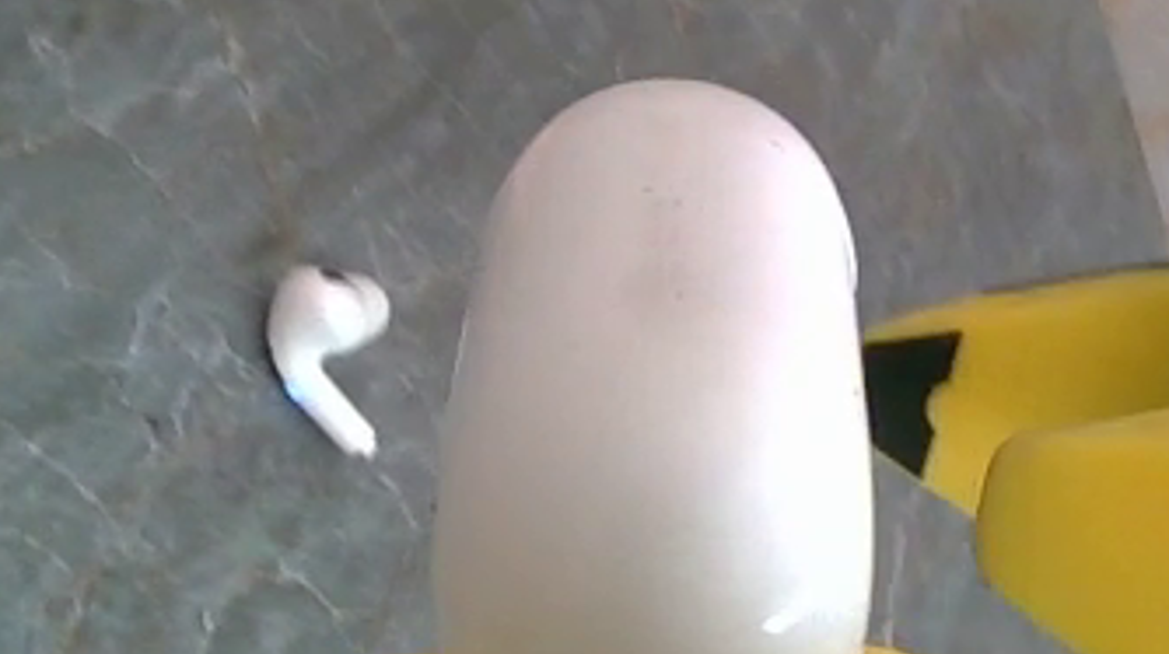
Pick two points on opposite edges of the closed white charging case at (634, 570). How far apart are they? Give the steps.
Physical size ≈ 2.1 cm
Opposite edges: (435, 570), (873, 570)
Size in the image = 873 − 435 = 438 px
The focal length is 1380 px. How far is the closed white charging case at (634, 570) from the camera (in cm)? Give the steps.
Distance from the camera = focal length × physical size ÷ size in the image = 1380 × 2.1 ÷ 438 = 6.6 cm
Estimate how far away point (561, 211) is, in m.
0.070
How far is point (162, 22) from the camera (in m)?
0.226
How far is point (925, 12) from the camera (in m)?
0.466
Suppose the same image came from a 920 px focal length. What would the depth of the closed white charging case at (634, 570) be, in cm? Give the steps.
Distance from the camera = focal length × physical size ÷ size in the image = 920 × 2.1 ÷ 438 = 4.4 cm
